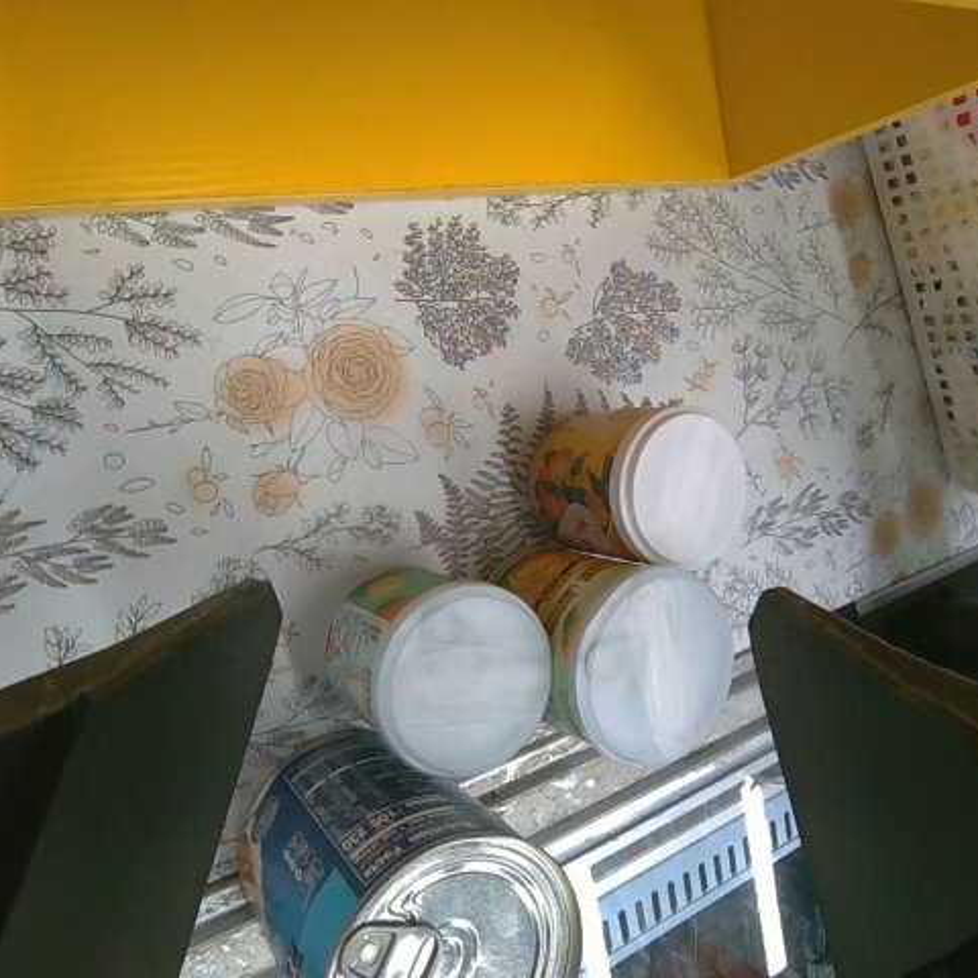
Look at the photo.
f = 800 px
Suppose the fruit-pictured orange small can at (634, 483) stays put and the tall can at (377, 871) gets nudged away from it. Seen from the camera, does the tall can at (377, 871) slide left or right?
Left.
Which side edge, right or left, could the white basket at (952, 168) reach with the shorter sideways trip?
Right.
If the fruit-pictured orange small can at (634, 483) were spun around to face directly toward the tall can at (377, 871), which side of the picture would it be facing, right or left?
Left.
